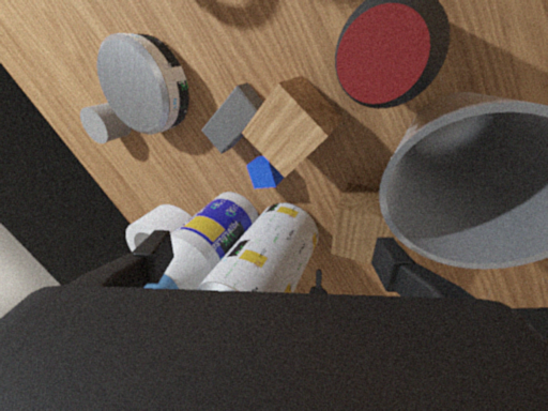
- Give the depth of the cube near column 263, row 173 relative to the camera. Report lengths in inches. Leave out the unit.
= 9.1
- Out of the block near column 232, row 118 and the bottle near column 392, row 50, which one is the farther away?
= block
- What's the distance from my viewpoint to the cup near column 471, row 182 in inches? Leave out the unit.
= 6.2
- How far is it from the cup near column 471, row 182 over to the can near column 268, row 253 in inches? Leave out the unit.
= 5.6
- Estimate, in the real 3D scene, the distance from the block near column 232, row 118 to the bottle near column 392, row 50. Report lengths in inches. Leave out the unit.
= 6.1
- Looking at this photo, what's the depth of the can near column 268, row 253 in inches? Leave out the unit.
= 7.9
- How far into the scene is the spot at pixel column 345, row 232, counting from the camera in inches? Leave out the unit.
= 7.8
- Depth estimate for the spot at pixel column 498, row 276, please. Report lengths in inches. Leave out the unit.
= 8.3
